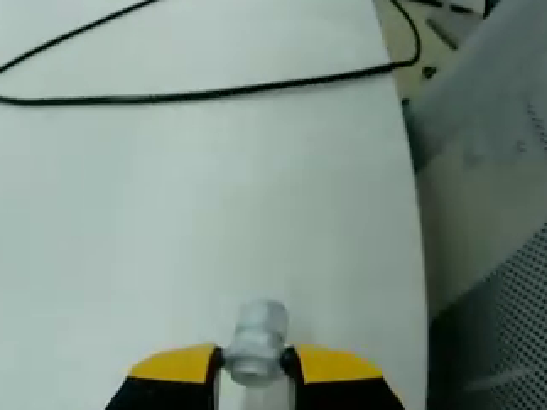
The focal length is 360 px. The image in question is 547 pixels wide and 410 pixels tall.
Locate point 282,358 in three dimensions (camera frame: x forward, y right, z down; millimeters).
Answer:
(112, 4, 51)

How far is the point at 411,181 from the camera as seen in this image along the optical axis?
223mm

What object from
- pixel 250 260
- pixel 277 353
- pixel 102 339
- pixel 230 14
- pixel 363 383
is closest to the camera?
pixel 363 383

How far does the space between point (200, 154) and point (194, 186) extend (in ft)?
0.08

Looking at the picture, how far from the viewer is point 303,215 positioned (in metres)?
0.20

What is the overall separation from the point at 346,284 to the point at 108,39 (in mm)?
304

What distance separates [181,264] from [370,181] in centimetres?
12.4

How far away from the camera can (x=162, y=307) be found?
16.6 cm

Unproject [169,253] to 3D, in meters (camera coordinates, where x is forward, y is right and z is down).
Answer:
(0.182, -0.054, 0.026)

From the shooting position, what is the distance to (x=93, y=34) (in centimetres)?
30.1

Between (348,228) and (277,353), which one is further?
(348,228)

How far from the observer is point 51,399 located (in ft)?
0.43

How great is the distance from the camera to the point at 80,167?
208mm

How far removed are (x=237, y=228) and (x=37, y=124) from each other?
0.18 m

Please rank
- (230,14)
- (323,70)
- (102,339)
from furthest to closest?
(230,14) > (323,70) > (102,339)

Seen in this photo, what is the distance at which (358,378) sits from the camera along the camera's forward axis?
86 mm

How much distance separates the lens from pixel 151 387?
77 mm

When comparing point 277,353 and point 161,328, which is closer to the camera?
point 277,353

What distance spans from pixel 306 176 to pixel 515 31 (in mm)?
168

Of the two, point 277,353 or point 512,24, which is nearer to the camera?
point 277,353

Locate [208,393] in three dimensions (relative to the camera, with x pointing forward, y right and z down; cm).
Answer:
(7.9, -1.5, 4.7)

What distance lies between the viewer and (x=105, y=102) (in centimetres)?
24.2
